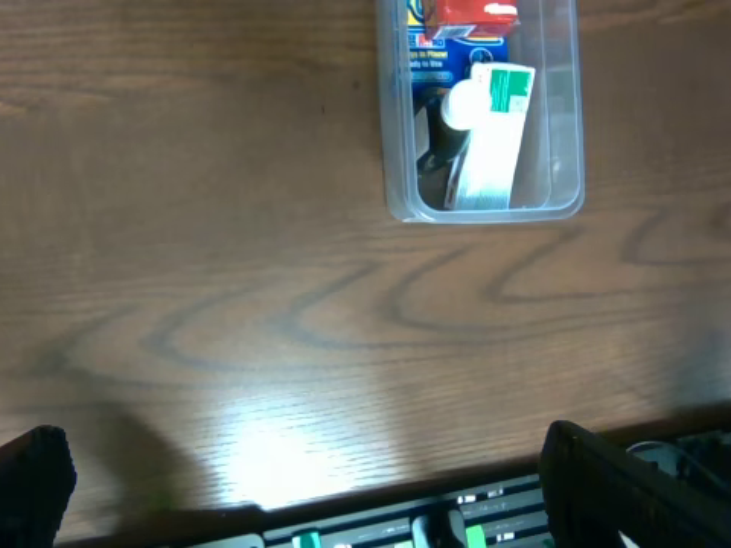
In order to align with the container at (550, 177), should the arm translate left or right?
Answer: Right.
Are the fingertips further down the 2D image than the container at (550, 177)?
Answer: Yes.
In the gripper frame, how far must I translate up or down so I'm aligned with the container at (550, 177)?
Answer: Down by 29 mm.
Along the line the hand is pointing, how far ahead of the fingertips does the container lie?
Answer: Around 311 mm.
